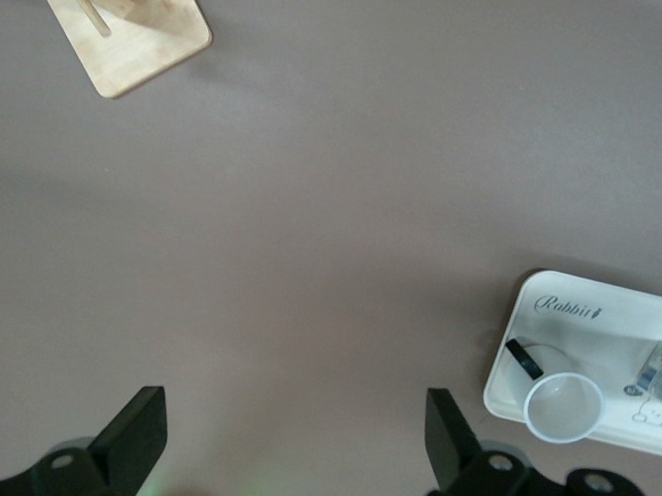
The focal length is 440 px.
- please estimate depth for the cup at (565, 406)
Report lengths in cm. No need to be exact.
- 57 centimetres
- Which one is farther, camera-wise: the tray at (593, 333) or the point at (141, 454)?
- the tray at (593, 333)
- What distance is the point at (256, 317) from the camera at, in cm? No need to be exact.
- 61 centimetres
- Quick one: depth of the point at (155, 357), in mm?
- 631 millimetres
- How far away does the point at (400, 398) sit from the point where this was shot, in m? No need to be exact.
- 0.63 metres
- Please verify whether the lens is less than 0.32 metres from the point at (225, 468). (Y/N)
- N
